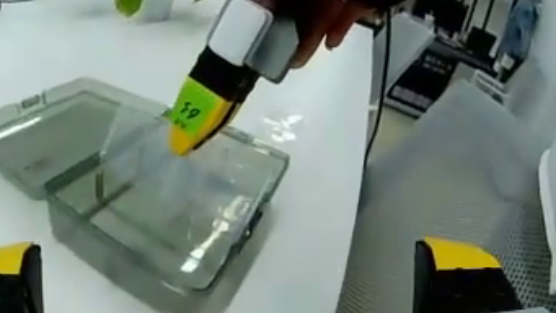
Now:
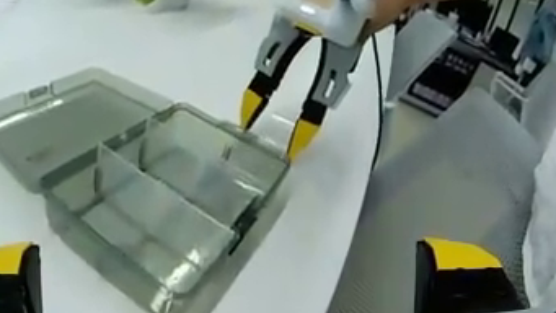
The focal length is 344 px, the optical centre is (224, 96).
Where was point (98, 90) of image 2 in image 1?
[89, 99]
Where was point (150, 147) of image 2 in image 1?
[149, 152]
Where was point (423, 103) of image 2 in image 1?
[403, 106]
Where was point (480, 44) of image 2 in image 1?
[457, 45]
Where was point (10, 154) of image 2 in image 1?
[8, 163]
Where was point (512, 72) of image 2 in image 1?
[491, 69]
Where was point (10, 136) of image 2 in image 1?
[6, 145]
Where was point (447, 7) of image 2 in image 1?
[423, 8]
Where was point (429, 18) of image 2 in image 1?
[406, 21]
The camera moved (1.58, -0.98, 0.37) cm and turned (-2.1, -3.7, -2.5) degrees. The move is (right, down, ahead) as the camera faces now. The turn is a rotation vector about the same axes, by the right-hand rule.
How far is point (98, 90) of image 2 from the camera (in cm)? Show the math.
In image 1: (89, 99)
Lens distortion: too large to triangulate
Depth: about 34.1 cm
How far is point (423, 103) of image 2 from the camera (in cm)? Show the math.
In image 1: (403, 106)
Lens distortion: too large to triangulate
Depth: about 271.4 cm
